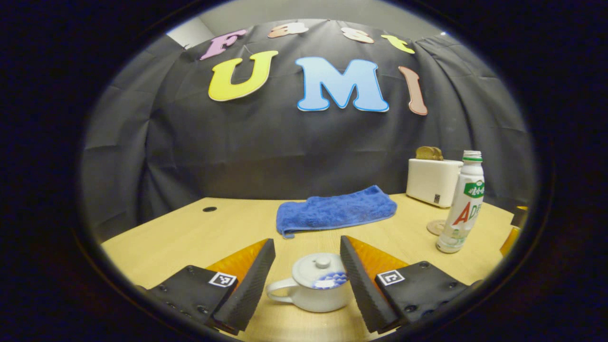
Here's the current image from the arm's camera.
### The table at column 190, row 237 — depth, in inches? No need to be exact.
11 inches.

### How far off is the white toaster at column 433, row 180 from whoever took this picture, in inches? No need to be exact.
15 inches.

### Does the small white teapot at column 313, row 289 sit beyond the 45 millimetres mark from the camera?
Yes.

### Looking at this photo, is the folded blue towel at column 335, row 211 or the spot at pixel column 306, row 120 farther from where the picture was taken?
The spot at pixel column 306, row 120.

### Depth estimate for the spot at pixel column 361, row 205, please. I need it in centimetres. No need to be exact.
41 centimetres.

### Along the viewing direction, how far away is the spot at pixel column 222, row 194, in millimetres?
610 millimetres.

